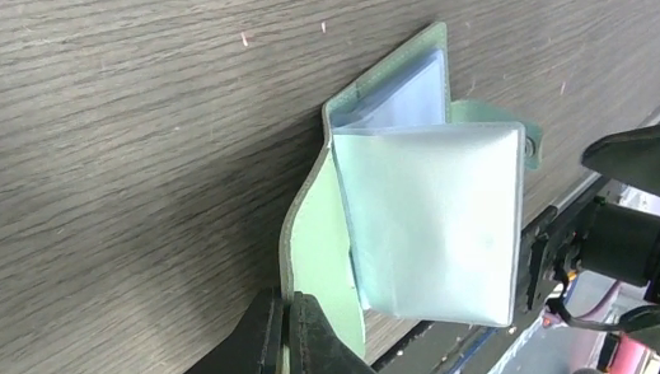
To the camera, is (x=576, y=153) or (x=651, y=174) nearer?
(x=651, y=174)

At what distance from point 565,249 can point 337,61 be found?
34.9 cm

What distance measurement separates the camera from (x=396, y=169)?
0.18m

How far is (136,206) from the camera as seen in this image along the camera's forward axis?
0.480ft

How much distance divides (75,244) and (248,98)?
0.218 ft

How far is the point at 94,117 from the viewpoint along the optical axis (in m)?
0.13

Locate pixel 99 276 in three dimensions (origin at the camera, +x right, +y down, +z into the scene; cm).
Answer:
(-6.2, 2.4, 14.3)

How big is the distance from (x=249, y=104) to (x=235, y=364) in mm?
98

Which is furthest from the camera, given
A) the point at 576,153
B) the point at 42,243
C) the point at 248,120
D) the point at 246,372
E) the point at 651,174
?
the point at 576,153

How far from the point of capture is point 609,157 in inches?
8.15

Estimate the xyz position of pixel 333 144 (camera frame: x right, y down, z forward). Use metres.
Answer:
(0.001, -0.014, 0.182)

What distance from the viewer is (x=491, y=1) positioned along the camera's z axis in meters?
0.27

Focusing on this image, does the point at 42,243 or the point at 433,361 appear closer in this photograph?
the point at 42,243

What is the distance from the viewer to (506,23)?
0.948 feet

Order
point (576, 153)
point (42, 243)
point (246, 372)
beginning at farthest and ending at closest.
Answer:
point (576, 153) > point (42, 243) > point (246, 372)

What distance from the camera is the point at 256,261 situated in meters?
0.19

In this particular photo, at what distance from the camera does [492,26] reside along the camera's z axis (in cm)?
27.8

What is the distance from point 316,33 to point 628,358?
0.92 metres

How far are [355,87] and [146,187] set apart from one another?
9.0 centimetres

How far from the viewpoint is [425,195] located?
0.18m

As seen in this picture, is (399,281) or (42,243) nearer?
(42,243)

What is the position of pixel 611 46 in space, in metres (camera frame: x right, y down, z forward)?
(0.211, -0.105, 0.438)
